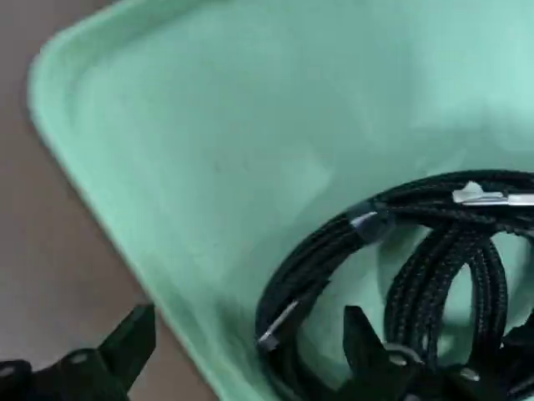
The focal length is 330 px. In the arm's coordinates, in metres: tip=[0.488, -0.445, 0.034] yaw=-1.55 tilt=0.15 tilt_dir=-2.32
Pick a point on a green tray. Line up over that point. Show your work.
Green tray: pixel (214, 127)
Going straight down, the gripper lands at: (248, 279)
Offset right in the picture ≈ -0.016 m
Offset up in the picture ≈ 0.085 m
Picture right, in the arm's axes = (cos(yaw), sin(yaw)) = (cos(-1.55), sin(-1.55)) = (0.021, -1.000)
Picture up, in the arm's axes = (-sin(yaw), cos(yaw)) = (1.000, 0.021)
Move = offset right × picture right + offset up × picture up = -0.016 × (0.021, -1.000) + 0.085 × (1.000, 0.021) = (0.085, 0.018) m
Goal = tip + move = (0.488, -0.445) + (0.085, 0.018) = (0.573, -0.427) m
Distance to move = √(0.085² + 0.018²) = 0.087 m
Already lined up (within 0.02 m)? 0.087 ≥ 0.02, so no
